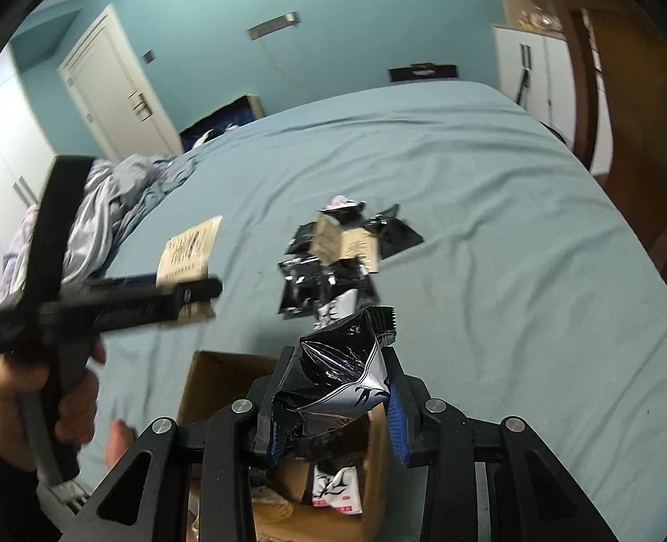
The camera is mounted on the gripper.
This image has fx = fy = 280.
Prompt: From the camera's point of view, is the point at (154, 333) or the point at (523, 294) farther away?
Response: the point at (154, 333)

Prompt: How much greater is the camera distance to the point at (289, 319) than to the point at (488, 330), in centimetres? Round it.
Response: approximately 8 cm

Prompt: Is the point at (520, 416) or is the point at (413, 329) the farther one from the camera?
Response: the point at (413, 329)

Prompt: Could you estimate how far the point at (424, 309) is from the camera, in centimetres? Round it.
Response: approximately 27 cm

